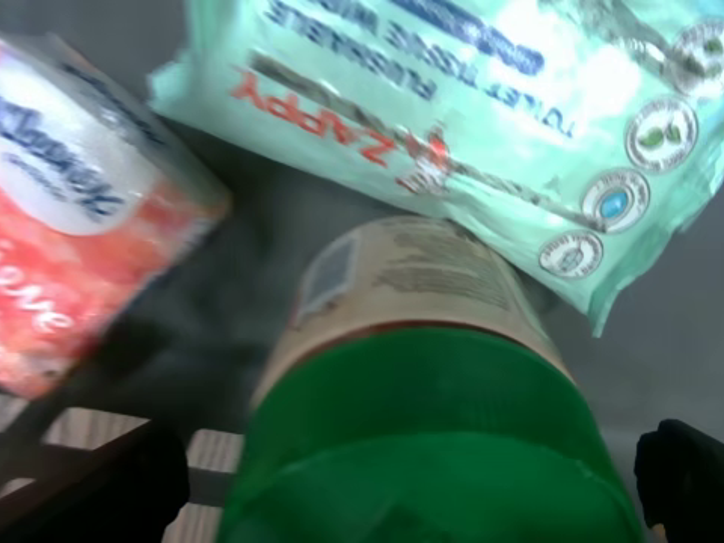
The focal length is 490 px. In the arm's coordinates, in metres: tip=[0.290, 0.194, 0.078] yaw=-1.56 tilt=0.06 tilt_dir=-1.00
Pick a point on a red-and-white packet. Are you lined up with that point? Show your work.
Red-and-white packet: pixel (77, 198)
Spot straight below the gripper: (408, 306)
Offset right in the image ≈ -0.073 m
Offset up in the image ≈ 0.041 m
Image right, in the arm's axes = (cos(yaw), sin(yaw)) = (cos(-1.56), sin(-1.56)) = (0.011, -1.000)
Image up, in the arm's axes = (-sin(yaw), cos(yaw)) = (1.000, 0.011)
Move = offset right · image right + offset up · image up = -0.073 · (0.011, -1.000) + 0.041 · (1.000, 0.011) = (0.040, 0.073) m
Goal = tip + move = (0.290, 0.194) + (0.040, 0.073) = (0.330, 0.267) m
Length of the move = √(0.040² + 0.073²) = 0.083 m
Lined up (within 0.02 m)? 0.083 ≥ 0.02, so no
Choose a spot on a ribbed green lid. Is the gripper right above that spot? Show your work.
Ribbed green lid: pixel (426, 442)
Spot straight below the gripper: (408, 306)
Offset right in the image ≈ -0.001 m
Offset up in the image ≈ 0.031 m (as if seen from straight overhead; perspective puts the point's pixel below the landing spot)
Image right, in the arm's axes = (cos(yaw), sin(yaw)) = (cos(-1.56), sin(-1.56)) = (0.011, -1.000)
Image up, in the arm's axes = (-sin(yaw), cos(yaw)) = (1.000, 0.011)
Move = offset right · image right + offset up · image up = -0.001 · (0.011, -1.000) + 0.031 · (1.000, 0.011) = (0.031, 0.001) m
Goal = tip + move = (0.290, 0.194) + (0.031, 0.001) = (0.321, 0.195) m
Length of the move = √(0.031² + 0.001²) = 0.031 m
Lined up (within 0.02 m)? 0.031 ≥ 0.02, so no
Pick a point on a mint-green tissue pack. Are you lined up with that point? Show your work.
Mint-green tissue pack: pixel (530, 118)
Spot straight below the gripper: (408, 306)
Offset right in the image ≈ 0.022 m
Offset up in the image ≈ 0.059 m
Image right, in the arm's axes = (cos(yaw), sin(yaw)) = (cos(-1.56), sin(-1.56)) = (0.011, -1.000)
Image up, in the arm's axes = (-sin(yaw), cos(yaw)) = (1.000, 0.011)
Move = offset right · image right + offset up · image up = 0.022 · (0.011, -1.000) + 0.059 · (1.000, 0.011) = (0.059, -0.021) m
Goal = tip + move = (0.290, 0.194) + (0.059, -0.021) = (0.349, 0.173) m
Length of the move = √(0.059² + (-0.021)²) = 0.063 m
Lined up (within 0.02 m)? 0.063 ≥ 0.02, so no
